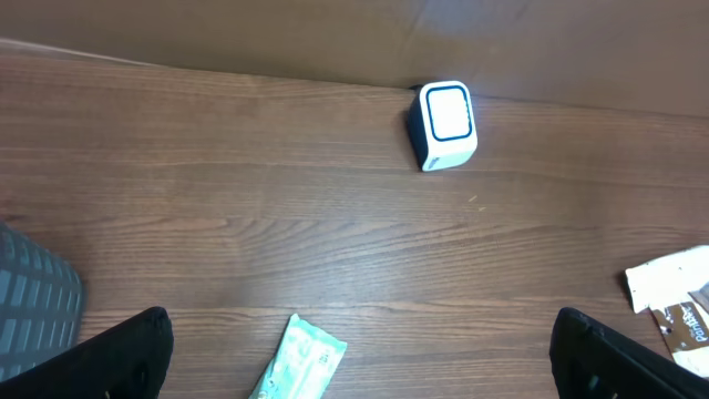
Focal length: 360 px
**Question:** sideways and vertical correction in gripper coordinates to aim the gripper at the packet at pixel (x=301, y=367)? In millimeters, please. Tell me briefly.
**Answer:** Shift 69 mm to the left and 315 mm down.

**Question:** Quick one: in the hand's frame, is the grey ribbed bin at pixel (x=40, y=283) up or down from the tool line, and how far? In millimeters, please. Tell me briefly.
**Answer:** You'd move 148 mm down.

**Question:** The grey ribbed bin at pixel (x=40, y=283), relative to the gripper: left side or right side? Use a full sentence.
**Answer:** To reach the grey ribbed bin at pixel (x=40, y=283), the hand has to go left.

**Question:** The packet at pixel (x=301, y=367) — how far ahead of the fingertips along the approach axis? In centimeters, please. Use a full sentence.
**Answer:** The axial distance from the jaws to the packet at pixel (x=301, y=367) is 24 cm.

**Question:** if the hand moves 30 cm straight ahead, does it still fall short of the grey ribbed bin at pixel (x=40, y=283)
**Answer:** No.

